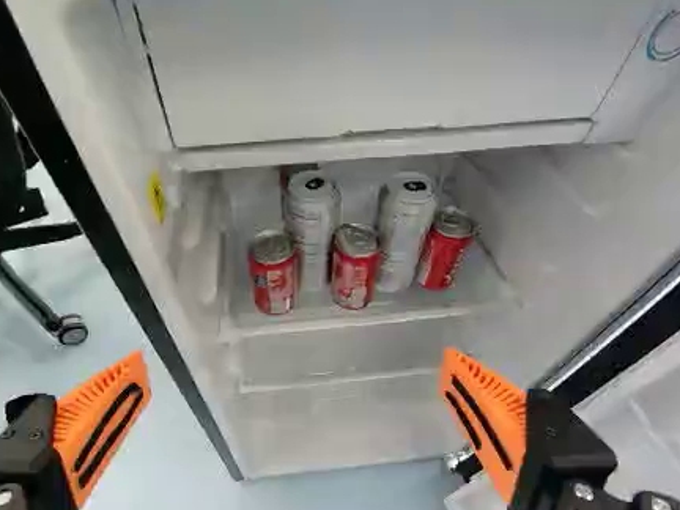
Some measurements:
What depth does the camera see the point at (230, 249) at? No need to be exact.
Answer:
The point at (230, 249) sits about 544 millimetres away.
Is the separation between the point at (343, 312) and the camera under 900 millimetres?
Answer:
Yes.
The point at (230, 249) to the point at (343, 312), how far? No need to be exact.
Answer:
My estimate is 198 millimetres.
Which has the larger depth value, the point at (608, 202) or the point at (564, 468)?
Answer:
The point at (608, 202) is further away.
How much more distant from the viewpoint is the point at (192, 262) than the point at (167, 71)? No need to be exact.
Answer:
It's 112 millimetres farther away.
Camera distance of the point at (51, 277)? No need to be exact.
Answer:
I'd say 943 millimetres.
